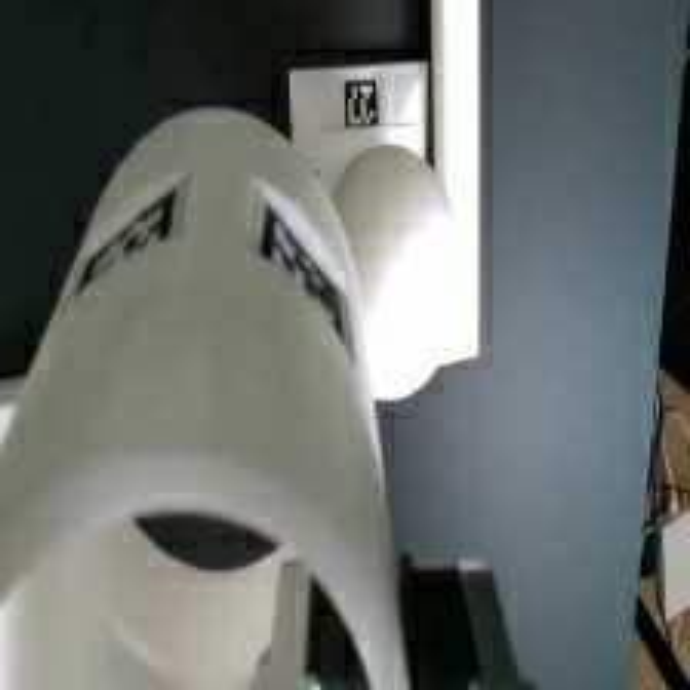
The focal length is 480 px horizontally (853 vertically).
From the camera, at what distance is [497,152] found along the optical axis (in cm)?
32.3

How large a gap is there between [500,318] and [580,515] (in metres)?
0.12

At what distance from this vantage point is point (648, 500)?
3.074ft

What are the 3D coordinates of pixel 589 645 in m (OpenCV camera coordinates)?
(0.198, 0.142, 0.404)

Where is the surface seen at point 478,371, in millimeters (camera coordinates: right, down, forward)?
(93, 13, 351)

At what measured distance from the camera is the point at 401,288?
183mm

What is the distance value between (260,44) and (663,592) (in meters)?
1.02

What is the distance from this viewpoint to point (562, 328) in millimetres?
350

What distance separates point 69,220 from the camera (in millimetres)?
307

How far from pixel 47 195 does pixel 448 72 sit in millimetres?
248

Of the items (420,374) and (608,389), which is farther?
(608,389)

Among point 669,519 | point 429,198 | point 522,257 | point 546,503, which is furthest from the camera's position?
point 669,519

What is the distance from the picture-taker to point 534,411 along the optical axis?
36.0cm

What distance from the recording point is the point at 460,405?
0.35 metres

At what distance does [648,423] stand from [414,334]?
0.28 meters

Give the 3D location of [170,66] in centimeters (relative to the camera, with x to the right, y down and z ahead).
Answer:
(-10.8, -9.3, 29.5)

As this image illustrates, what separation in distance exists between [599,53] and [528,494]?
0.595ft

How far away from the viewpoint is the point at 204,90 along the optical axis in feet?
0.98

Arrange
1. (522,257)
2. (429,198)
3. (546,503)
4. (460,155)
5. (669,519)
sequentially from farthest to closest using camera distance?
(669,519) → (546,503) → (522,257) → (460,155) → (429,198)

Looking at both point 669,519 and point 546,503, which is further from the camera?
point 669,519

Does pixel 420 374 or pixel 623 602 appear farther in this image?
pixel 623 602

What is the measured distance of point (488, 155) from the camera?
323 millimetres

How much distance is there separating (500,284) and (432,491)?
9.9 centimetres
